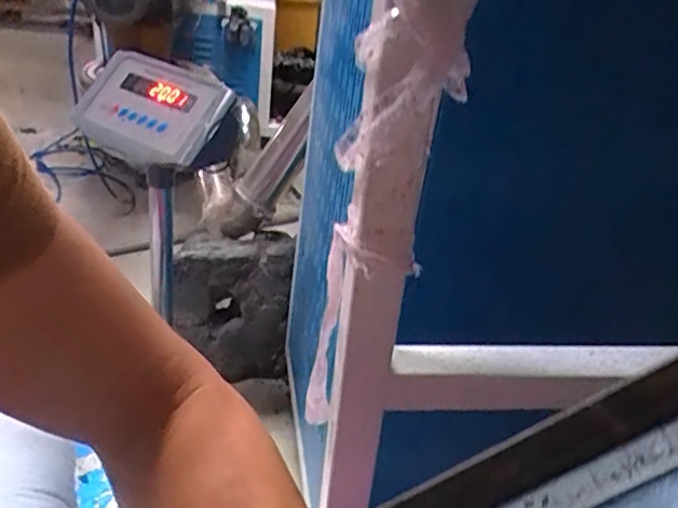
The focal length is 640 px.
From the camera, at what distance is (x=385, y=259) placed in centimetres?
45.9

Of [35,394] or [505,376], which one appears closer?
[35,394]

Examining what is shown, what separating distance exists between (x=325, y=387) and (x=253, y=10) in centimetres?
247.6

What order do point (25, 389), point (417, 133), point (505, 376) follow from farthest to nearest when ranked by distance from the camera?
point (505, 376) → point (417, 133) → point (25, 389)

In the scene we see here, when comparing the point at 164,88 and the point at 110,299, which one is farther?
the point at 164,88

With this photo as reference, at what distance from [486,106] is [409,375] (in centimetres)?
24.5

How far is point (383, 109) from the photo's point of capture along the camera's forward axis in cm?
38.6

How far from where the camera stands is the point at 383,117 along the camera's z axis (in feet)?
1.256

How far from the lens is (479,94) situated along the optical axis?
38.3cm

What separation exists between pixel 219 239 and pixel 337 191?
0.698 meters

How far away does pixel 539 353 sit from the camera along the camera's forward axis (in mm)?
569

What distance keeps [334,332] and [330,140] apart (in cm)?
54.3

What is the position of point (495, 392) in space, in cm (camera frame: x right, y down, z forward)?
(12.6, 11.2, 52.1)

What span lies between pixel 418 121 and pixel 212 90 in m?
0.623

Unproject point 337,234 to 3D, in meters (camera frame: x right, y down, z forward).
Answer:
(-0.001, -0.015, 0.481)

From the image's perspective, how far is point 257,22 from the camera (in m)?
2.692

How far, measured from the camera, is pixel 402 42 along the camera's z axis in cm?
36.2

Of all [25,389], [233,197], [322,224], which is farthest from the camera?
[233,197]

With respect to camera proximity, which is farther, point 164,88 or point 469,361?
point 164,88

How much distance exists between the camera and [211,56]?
2.641 meters

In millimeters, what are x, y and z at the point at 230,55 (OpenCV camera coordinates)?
(-444, -814, 2640)

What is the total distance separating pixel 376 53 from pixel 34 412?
271mm

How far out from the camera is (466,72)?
38.7cm
